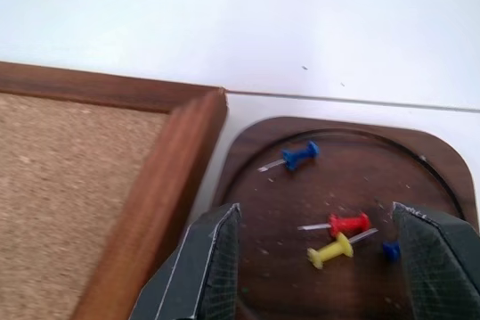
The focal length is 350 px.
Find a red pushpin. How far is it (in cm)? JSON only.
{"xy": [337, 225], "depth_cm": 12.4}
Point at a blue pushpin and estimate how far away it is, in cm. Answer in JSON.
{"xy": [291, 158], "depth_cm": 13.9}
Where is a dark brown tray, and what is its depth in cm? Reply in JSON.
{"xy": [341, 316], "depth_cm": 11.0}
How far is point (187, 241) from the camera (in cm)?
7.5
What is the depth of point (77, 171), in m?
0.138
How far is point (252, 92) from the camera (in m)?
0.175
